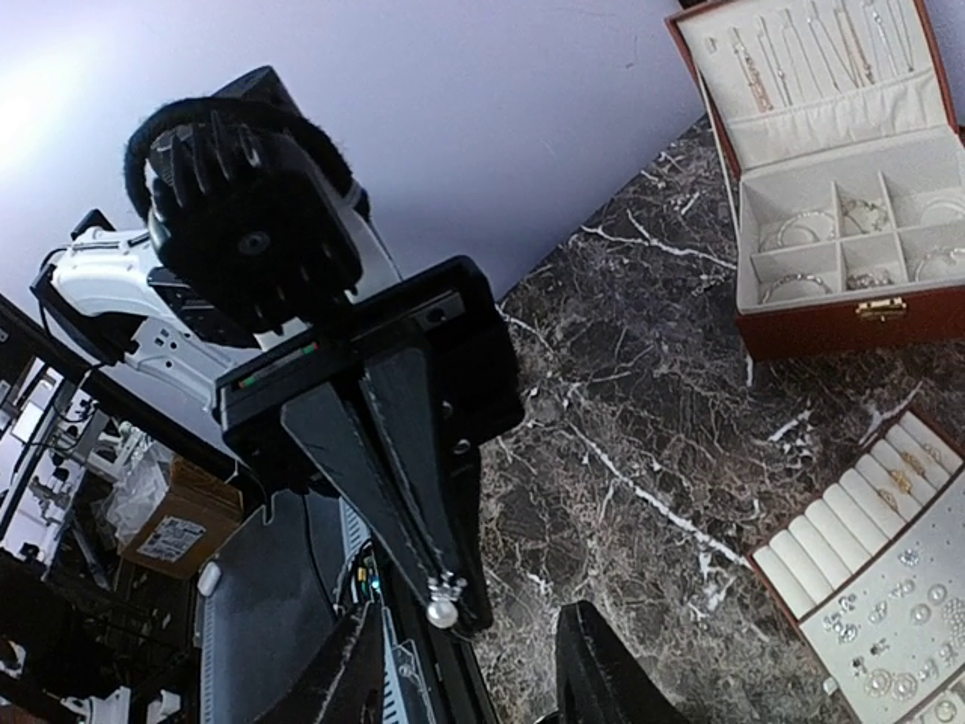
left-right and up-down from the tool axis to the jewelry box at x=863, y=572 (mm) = 232 right and 121 down
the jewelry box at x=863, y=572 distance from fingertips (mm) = 277
